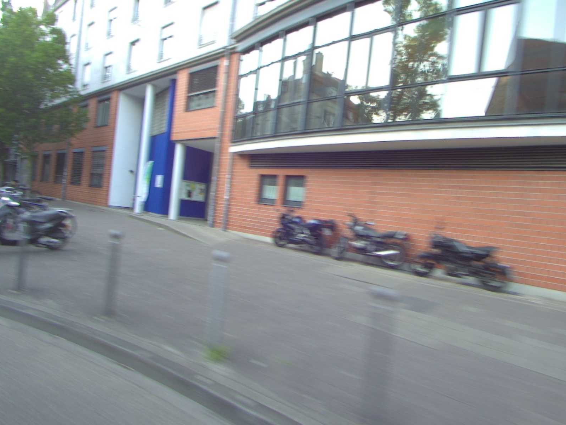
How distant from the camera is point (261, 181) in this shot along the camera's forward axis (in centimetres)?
1303

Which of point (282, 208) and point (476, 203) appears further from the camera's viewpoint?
point (282, 208)

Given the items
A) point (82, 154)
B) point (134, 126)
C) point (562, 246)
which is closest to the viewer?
point (562, 246)

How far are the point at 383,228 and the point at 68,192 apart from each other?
2504cm

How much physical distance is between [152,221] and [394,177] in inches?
396

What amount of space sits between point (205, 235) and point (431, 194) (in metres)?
7.53

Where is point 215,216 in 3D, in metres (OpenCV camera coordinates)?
(-2.74, 0.18, 14.50)

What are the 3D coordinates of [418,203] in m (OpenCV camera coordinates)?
(3.50, -0.24, 8.78)

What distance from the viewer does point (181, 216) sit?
19.0 meters

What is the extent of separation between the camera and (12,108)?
72.4 feet

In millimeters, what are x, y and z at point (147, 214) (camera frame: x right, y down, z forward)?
(-7509, 93, 19942)

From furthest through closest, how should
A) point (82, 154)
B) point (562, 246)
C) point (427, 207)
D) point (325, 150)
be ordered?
point (82, 154)
point (325, 150)
point (427, 207)
point (562, 246)

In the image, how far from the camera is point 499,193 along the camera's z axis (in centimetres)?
756

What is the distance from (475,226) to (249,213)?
7.83 m

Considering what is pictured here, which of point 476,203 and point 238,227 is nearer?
point 476,203

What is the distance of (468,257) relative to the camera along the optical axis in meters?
7.04

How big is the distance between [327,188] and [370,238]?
94.4 inches

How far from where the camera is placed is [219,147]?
14.5m

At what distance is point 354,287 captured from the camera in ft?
21.2

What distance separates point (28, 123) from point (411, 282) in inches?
839

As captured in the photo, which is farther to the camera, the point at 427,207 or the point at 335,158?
the point at 335,158

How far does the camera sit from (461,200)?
26.6 ft

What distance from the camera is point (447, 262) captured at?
24.2 ft
